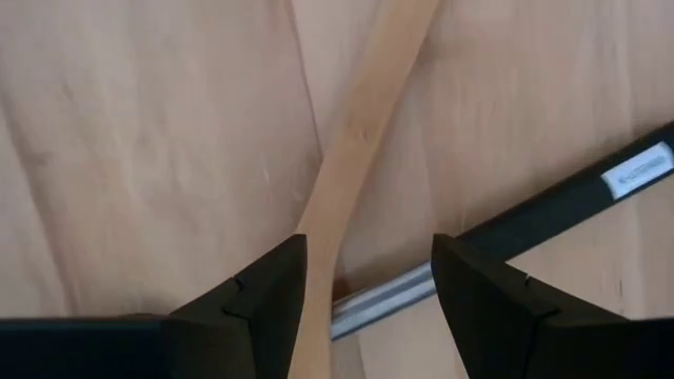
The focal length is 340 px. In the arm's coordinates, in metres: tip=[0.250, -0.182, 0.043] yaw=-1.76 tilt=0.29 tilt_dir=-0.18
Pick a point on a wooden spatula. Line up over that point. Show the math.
Wooden spatula: pixel (353, 137)
Spot straight below the gripper: (362, 228)
Gap right in the image ≈ -0.005 m
Gap up in the image ≈ 0.040 m
Image right, in the arm's axes = (cos(yaw), sin(yaw)) = (cos(-1.76), sin(-1.76)) = (-0.188, -0.982)
Image up, in the arm's axes = (-sin(yaw), cos(yaw)) = (0.982, -0.188)
Move = gap right · image right + gap up · image up = -0.005 · (-0.188, -0.982) + 0.040 · (0.982, -0.188) = (0.040, -0.003) m
Goal = tip + move = (0.250, -0.182) + (0.040, -0.003) = (0.290, -0.185) m
Length of the move = √(0.040² + (-0.003)²) = 0.040 m
Lined up before the move (within 0.02 m)? 0.040 ≥ 0.02, so no
